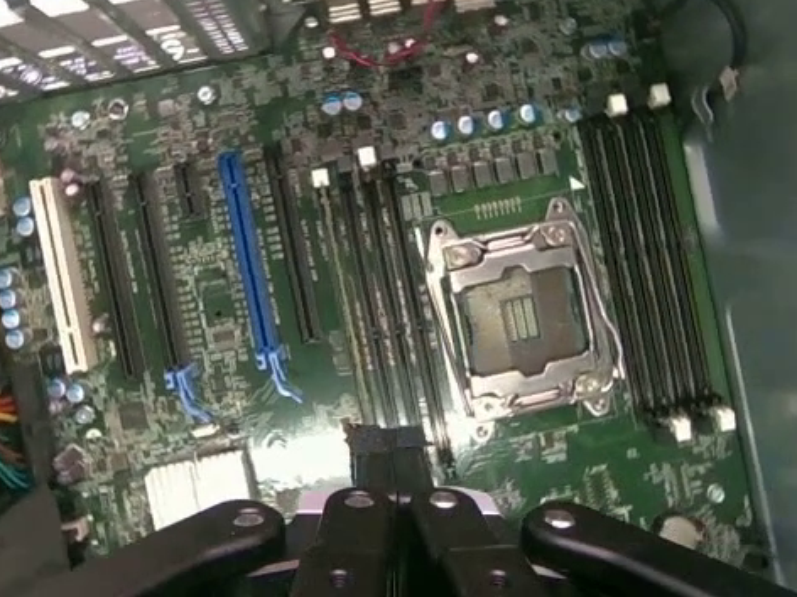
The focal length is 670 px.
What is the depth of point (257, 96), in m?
0.313
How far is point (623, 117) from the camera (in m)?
0.307
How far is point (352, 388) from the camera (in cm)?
31.1
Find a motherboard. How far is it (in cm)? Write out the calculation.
Pixel: (282, 252)
Edges: (42, 378), (696, 240)
Size in pixels = sqrt((696 - 42)^2 + (378 - 240)^2) = 668 px
Actual size ≈ 31.5 cm
Depth = focal length * actual size / size in pixels = 670 * 31.5 / 668 = 31.6 cm
